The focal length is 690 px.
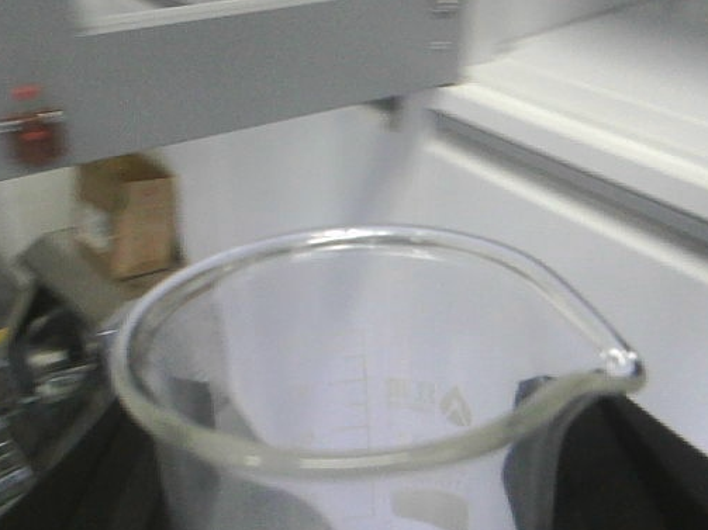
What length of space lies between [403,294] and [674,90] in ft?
1.929

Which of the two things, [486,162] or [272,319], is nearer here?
[272,319]

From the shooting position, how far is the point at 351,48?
0.579m

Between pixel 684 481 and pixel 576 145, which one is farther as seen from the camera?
pixel 576 145

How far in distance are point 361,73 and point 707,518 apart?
56.0 cm

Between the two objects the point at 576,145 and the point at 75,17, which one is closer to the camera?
the point at 75,17

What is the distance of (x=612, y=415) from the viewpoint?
0.310 ft

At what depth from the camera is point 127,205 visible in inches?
48.93

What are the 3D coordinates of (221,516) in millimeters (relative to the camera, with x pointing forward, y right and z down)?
(86, -16, 31)

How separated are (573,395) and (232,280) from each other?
59 millimetres

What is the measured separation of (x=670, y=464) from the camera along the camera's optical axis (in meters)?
0.082

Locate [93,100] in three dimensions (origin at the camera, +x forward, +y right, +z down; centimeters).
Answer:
(49.4, -18.4, -11.7)

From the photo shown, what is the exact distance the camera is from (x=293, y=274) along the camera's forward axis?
12.6 cm

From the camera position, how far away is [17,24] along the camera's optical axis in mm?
446

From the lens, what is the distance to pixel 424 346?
4.83 inches

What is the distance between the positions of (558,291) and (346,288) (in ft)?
0.124

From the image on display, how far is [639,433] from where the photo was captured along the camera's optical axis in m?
0.089
